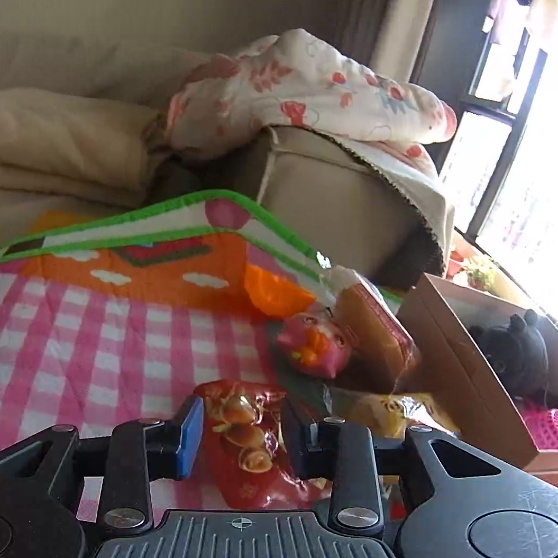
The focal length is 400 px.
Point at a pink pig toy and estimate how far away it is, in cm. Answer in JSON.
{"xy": [313, 347], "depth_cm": 24.8}
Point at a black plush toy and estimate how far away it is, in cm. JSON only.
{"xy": [514, 347], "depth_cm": 29.5}
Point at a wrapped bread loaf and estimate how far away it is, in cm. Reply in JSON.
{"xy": [380, 331], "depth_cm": 24.5}
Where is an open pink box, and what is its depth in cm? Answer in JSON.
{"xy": [451, 350], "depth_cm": 26.0}
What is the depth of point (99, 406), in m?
0.20
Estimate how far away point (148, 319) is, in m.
0.27
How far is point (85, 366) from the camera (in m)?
0.22
